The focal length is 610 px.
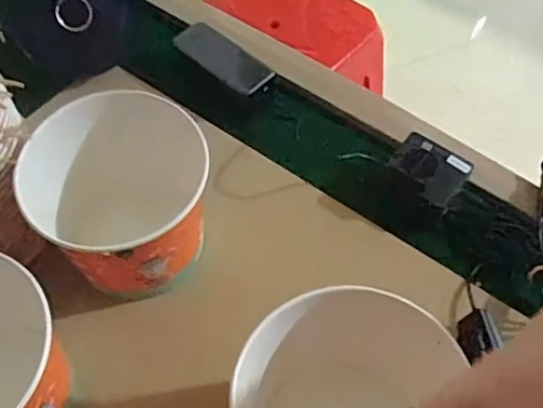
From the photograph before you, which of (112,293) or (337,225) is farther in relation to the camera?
(337,225)

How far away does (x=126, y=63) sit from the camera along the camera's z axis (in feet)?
2.38

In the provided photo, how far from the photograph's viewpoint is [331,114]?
0.72 metres

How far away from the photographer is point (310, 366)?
54.3 centimetres

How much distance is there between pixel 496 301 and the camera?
1.950 ft

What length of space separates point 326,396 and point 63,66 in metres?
0.48

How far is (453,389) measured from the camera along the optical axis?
1.049ft

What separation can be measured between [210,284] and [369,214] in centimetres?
18.6

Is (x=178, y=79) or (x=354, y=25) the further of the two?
(x=354, y=25)

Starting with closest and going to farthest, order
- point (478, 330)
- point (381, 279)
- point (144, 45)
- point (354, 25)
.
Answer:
point (478, 330), point (381, 279), point (144, 45), point (354, 25)

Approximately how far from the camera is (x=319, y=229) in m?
0.64

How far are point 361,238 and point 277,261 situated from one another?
0.298 feet

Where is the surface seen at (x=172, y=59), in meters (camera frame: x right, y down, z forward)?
(-0.116, -0.170, 0.721)

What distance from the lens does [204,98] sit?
0.72 m

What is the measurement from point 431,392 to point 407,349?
0.04 m

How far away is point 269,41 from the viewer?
2.590ft

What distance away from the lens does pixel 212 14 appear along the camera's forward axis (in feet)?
2.67

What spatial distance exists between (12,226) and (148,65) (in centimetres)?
27.8

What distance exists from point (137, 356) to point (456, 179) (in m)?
0.36

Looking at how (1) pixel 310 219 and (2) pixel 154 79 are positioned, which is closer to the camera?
(1) pixel 310 219

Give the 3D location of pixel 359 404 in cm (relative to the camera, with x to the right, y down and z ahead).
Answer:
(7.8, 17.7, 54.0)

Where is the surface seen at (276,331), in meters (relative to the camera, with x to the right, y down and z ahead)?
(0.003, 0.091, 0.436)

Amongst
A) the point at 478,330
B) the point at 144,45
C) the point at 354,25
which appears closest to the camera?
the point at 478,330
